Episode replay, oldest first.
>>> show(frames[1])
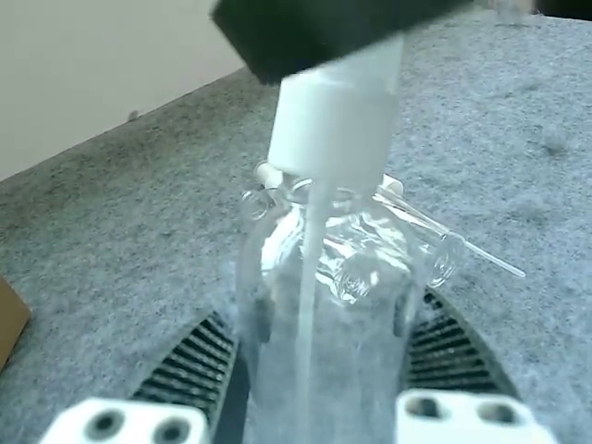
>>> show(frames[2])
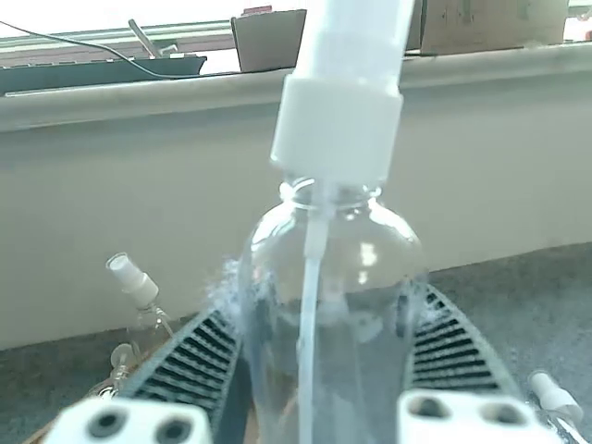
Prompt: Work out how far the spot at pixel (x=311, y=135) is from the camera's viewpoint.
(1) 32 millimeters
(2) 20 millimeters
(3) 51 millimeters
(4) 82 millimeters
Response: (4) 82 millimeters

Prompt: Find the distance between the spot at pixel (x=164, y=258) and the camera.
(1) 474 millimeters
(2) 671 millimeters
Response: (1) 474 millimeters

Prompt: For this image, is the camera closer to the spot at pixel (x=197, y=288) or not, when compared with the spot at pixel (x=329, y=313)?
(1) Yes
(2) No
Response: (2) No

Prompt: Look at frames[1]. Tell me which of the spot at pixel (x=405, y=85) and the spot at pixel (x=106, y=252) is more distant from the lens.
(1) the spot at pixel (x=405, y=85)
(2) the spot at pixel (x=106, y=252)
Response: (1) the spot at pixel (x=405, y=85)

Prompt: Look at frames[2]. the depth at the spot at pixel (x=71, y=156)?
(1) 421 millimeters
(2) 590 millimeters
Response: (1) 421 millimeters

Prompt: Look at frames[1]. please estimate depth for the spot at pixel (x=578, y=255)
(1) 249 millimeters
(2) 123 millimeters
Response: (1) 249 millimeters

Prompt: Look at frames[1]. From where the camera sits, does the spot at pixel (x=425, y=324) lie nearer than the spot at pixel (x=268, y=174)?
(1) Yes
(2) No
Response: (1) Yes

